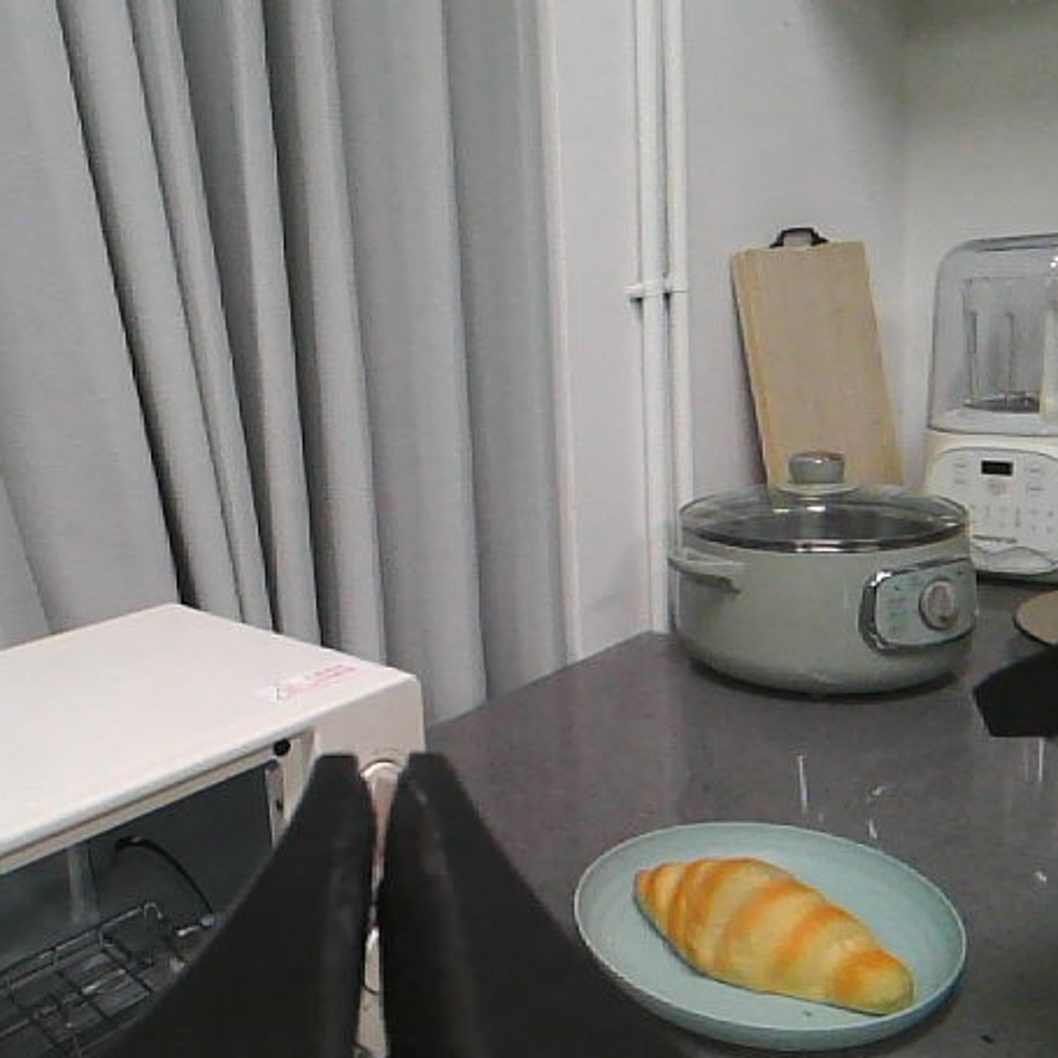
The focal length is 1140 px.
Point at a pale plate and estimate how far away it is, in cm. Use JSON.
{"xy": [914, 919], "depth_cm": 63.3}
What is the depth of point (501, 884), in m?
0.09
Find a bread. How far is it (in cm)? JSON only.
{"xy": [747, 924], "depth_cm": 59.2}
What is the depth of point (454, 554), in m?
0.98
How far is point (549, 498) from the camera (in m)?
1.05
